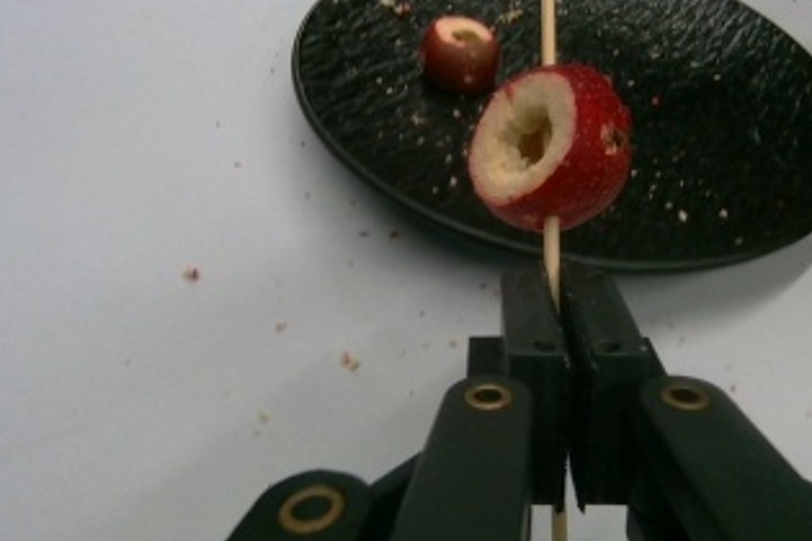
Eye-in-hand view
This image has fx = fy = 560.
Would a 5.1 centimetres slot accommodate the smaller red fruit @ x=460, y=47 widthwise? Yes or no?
yes
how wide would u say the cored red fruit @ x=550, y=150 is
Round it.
3 centimetres
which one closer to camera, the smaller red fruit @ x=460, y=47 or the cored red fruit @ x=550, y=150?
the cored red fruit
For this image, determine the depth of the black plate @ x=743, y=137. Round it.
21 centimetres
